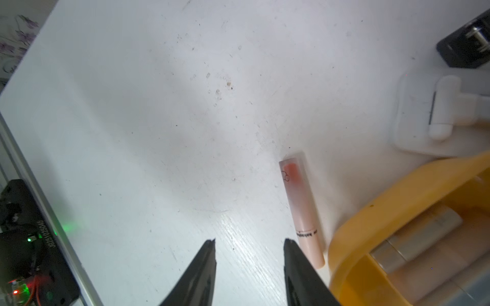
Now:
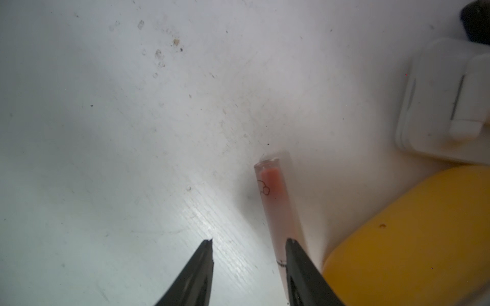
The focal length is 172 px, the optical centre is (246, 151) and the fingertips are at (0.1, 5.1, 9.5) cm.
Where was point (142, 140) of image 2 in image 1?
[205, 146]
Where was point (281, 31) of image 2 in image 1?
[297, 71]
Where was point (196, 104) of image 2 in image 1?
[240, 122]
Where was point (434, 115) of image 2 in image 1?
[416, 121]
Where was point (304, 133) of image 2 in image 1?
[316, 138]
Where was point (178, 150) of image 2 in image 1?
[227, 152]
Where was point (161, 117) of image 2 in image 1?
[217, 131]
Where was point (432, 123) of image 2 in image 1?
[415, 127]
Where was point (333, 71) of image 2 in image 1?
[336, 94]
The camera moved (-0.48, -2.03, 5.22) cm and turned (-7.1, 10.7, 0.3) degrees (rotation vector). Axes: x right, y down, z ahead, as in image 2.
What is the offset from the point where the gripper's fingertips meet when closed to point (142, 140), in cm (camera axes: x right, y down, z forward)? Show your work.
In image 1: (205, 146)
Lens distortion: small
Corrected for the turn = (205, 146) rotated by (7.1, -10.7, -0.3) degrees = (168, 124)
Shift in x = 168 - 142 = 26 px
Pixels from centre = 168 - 246 = -78 px
Depth = (focal length × move right - pixels from centre × move ahead) / shift = (172 × (-0.48) - (-78) × 5.22) / 26 = (-82.56 - (-407.16)) / 26 = 324.6 / 26 = 12.5 cm
Right of the camera = (x - centre x) × depth / focal length = (142 - 246) × 12.5 / 172 = -7.6 cm
Down from the camera = (y - centre y) × depth / focal length = (140 - 151) × 12.5 / 172 = -0.8 cm
From the fingertips = (right, down, depth) - fingertips = (-7.6, -0.8, 12.5) - (0.1, 5.1, 9.5) = (-7.7, -5.9, 3.0) cm
Between the fingers? no
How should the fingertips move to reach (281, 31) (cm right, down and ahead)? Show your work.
In image 1: (297, 71)
Lens distortion: small
Corrected for the turn = (297, 71) rotated by (7.1, -10.7, -0.3) degrees = (265, 47)
Shift in x = 265 - 281 = -16 px
Pixels from centre = 265 - 246 = 19 px
Depth = (focal length × move right - pixels from centre × move ahead) / shift = (172 × (-0.48) - 19 × 5.22) / (-16) = (-82.56 - 99.18) / (-16) = -181.74 / (-16) = 11.4 cm
Right of the camera ≈ 2.3 cm
Down from the camera ≈ -7.4 cm
From the fingertips = (right, down, depth) - fingertips = (2.3, -7.4, 11.4) - (0.1, 5.1, 9.5) = (2.2, -12.5, 1.9) cm
Between the fingers? no
